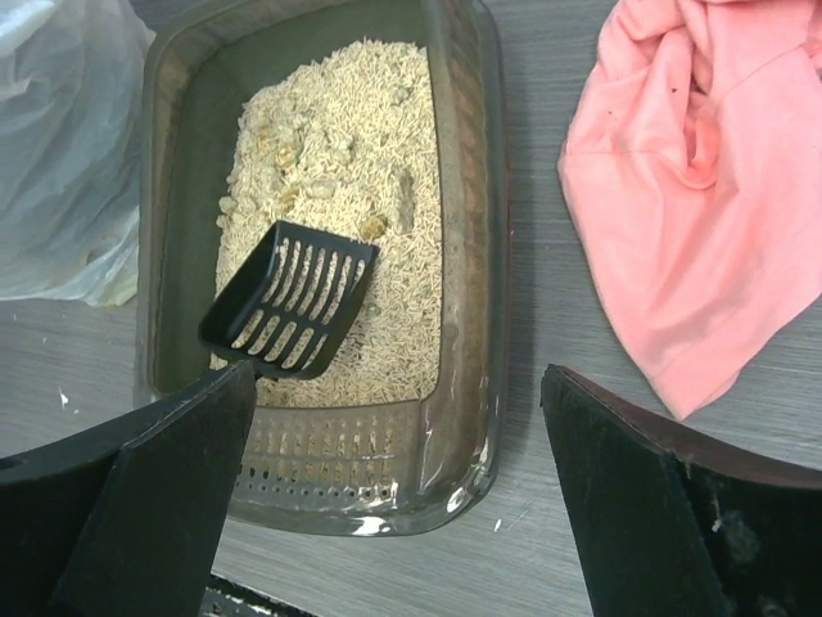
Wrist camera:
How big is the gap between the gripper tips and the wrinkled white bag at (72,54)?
I'd put it at 31.2 cm.
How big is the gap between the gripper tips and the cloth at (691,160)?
I'd put it at 25.7 cm.
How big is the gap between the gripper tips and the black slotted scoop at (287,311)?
I'd put it at 24.1 cm.
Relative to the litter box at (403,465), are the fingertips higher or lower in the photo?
The fingertips are higher in the photo.
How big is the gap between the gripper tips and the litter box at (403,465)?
I'd put it at 13.4 cm.
